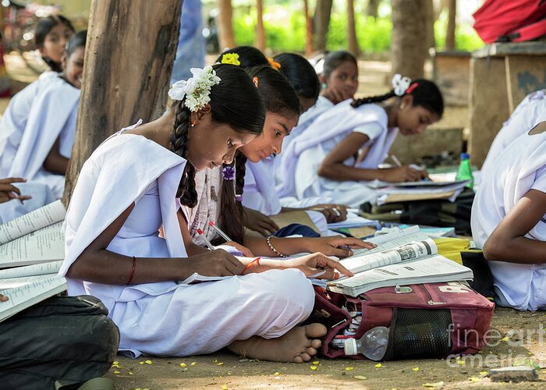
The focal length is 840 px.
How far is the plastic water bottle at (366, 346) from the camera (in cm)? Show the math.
Opposite edges: (343, 343), (388, 343)
Real span: about 16.6 cm
Apparent span = 388 - 343 = 45 px
Distance = focal length * real span / apparent span = 840 * 16.6 / 45 = 309.9 cm
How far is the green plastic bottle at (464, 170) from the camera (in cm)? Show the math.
Opposite edges: (466, 152), (466, 186)
Real span: about 26.2 cm
Apparent span = 186 - 152 = 34 px
Distance = focal length * real span / apparent span = 840 * 26.2 / 34 = 647.3 cm
